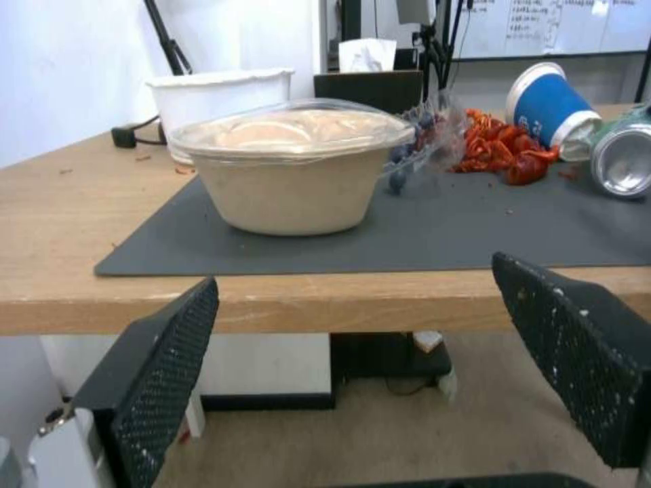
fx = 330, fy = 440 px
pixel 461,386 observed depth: 47 inches.
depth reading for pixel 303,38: 29 inches.
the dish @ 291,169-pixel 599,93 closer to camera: The dish @ 291,169.
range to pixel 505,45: 90 inches.
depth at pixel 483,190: 14 inches.
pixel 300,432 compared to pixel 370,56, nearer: Pixel 370,56.
